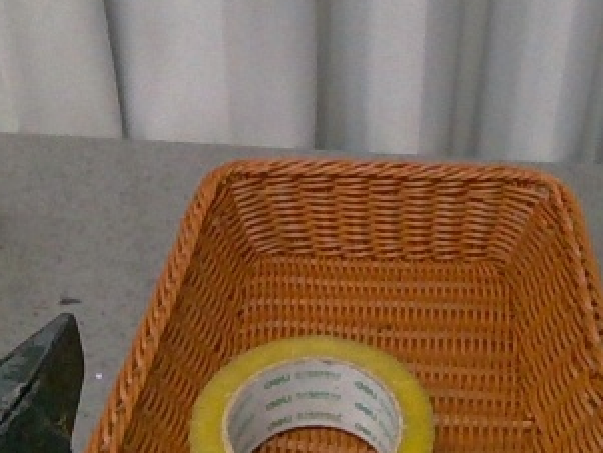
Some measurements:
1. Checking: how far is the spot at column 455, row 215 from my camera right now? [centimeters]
Around 54 centimeters.
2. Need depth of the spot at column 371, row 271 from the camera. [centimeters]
Around 54 centimeters.
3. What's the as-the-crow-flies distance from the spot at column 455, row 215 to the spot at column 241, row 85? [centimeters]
Around 23 centimeters.
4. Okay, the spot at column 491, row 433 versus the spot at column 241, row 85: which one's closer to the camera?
The spot at column 491, row 433.
